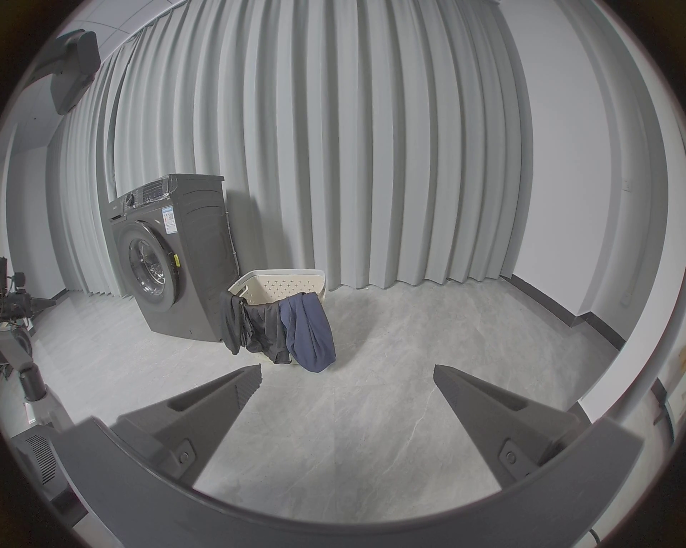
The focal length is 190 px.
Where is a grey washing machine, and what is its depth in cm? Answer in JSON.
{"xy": [177, 246], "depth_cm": 61.4}
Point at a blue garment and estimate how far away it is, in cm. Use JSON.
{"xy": [303, 318], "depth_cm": 58.5}
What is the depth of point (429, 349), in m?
0.808
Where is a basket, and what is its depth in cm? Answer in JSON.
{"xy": [261, 286], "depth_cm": 86.3}
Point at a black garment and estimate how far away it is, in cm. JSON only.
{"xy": [251, 326], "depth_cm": 61.8}
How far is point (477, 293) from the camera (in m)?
1.244
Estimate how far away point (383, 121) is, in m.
0.910
